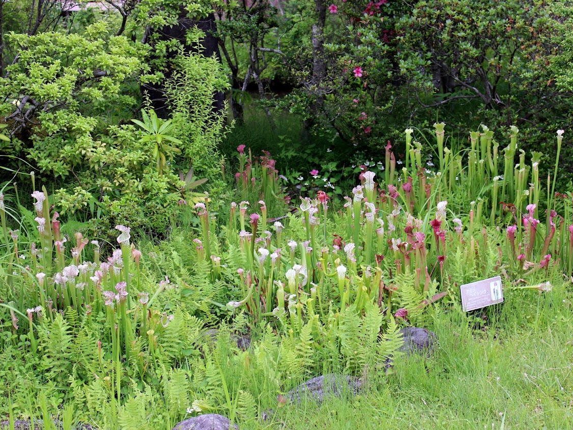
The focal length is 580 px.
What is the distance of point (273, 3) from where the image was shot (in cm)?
866

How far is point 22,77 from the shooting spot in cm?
395

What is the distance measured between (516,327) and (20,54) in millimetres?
3704

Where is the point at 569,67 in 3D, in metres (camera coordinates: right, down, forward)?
(2.11, -1.10, 4.32)

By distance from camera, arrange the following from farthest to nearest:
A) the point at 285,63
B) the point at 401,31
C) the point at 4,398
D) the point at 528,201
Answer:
the point at 285,63 > the point at 401,31 > the point at 528,201 > the point at 4,398

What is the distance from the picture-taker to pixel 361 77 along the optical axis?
5.27 m

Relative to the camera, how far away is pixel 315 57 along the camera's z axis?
18.2 feet

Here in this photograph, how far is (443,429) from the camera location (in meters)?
2.34

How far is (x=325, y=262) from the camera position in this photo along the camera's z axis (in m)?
3.19

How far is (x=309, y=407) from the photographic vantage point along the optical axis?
2.51 metres

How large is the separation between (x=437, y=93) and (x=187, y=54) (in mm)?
2684

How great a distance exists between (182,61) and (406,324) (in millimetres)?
2773

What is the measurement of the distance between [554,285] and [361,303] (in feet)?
4.08

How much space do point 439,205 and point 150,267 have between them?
5.99 feet

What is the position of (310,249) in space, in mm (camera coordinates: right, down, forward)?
(128, 185, 3080)

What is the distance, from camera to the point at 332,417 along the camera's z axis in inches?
96.5

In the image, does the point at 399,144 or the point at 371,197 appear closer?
the point at 371,197

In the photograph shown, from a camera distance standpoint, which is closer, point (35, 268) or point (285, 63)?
point (35, 268)

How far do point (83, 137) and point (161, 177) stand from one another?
61 cm

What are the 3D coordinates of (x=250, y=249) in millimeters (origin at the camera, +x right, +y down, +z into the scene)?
(-203, 195, 3300)

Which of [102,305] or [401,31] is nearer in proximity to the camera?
[102,305]

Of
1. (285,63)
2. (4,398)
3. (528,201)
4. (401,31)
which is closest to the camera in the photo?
(4,398)

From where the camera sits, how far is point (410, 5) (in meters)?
5.00
